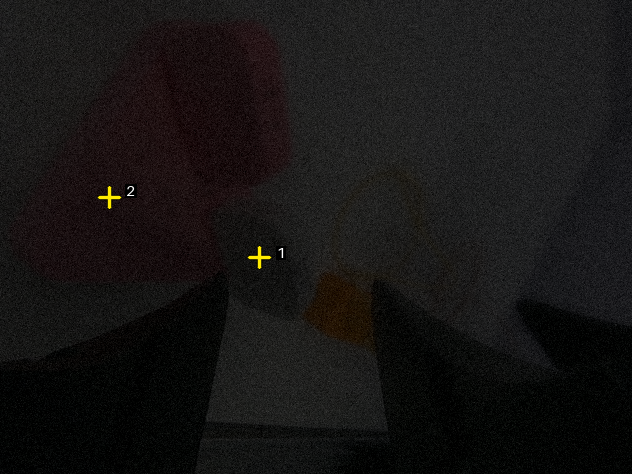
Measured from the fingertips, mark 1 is 5.5 centimetres away.
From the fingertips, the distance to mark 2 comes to 9.3 centimetres.
